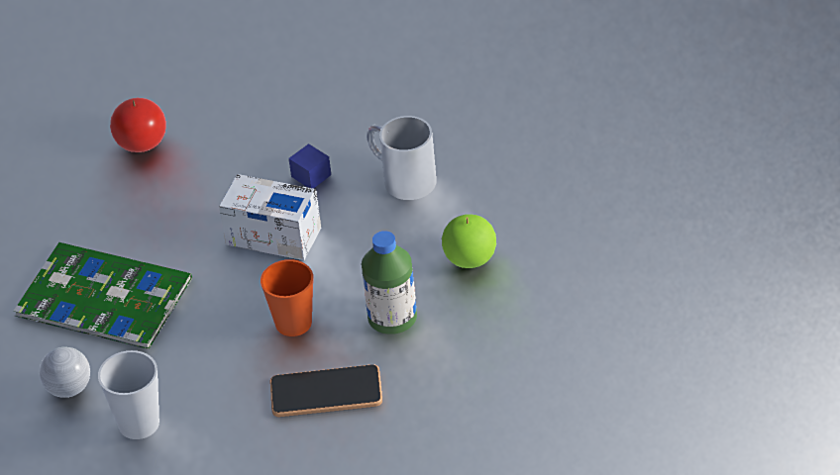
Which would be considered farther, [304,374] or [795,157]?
[795,157]

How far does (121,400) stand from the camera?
336.9 cm

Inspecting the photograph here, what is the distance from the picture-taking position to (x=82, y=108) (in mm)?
3905

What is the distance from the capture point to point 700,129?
378.0cm

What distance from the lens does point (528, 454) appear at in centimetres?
337.2

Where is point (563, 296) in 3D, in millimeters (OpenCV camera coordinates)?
(193, 79, 3565)

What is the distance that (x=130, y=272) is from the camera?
3640 mm

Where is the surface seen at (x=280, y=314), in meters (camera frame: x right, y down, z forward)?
(-0.185, 0.102, 3.512)

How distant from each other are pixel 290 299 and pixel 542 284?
351 millimetres

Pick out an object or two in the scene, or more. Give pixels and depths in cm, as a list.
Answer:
- block (310, 166): 372.8 cm
- cup (289, 296): 348.1 cm

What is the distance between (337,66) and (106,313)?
0.580 metres

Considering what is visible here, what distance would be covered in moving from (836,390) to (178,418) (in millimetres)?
854

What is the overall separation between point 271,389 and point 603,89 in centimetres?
72.9

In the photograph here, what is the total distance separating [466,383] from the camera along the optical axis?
11.371 ft

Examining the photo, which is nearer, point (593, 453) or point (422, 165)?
point (593, 453)

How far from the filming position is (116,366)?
11.212 ft

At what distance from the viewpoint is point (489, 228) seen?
141.22 inches

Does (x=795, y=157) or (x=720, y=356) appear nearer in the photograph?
(x=720, y=356)
